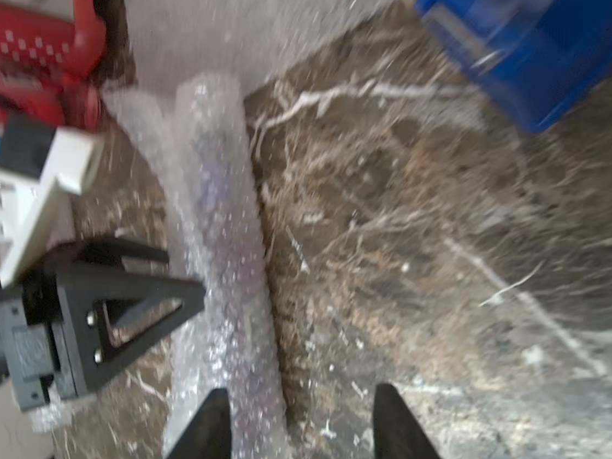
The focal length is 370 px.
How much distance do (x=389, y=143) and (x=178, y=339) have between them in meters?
0.18

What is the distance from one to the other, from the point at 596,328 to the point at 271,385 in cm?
18.8

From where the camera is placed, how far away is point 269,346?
26.3 centimetres

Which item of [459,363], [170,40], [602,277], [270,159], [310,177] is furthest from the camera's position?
[170,40]

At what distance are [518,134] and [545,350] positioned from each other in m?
0.09

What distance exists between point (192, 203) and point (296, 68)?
11.1 centimetres

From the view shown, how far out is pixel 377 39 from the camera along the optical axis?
0.668 feet

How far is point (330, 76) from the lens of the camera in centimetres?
22.6

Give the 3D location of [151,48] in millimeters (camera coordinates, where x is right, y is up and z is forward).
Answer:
(-153, 168, 349)

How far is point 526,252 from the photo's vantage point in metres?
0.17

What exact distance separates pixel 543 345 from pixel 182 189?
0.22 metres

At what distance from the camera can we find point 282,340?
27.6 cm

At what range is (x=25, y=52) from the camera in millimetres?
360

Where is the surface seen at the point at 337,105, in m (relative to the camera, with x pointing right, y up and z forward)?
(0.020, 0.073, 0.225)

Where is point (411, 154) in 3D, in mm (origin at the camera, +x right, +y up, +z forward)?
(58, 39, 200)

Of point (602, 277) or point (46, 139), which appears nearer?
point (602, 277)

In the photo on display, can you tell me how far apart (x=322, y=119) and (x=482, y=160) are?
100 millimetres

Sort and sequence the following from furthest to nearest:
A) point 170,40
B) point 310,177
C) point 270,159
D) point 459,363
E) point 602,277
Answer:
point 170,40 → point 270,159 → point 310,177 → point 459,363 → point 602,277

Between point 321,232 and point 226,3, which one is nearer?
point 321,232

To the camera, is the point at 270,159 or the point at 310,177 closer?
the point at 310,177

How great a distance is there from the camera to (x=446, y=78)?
184 mm

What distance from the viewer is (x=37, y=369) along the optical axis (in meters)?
0.20

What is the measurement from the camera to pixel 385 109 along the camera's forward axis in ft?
0.68
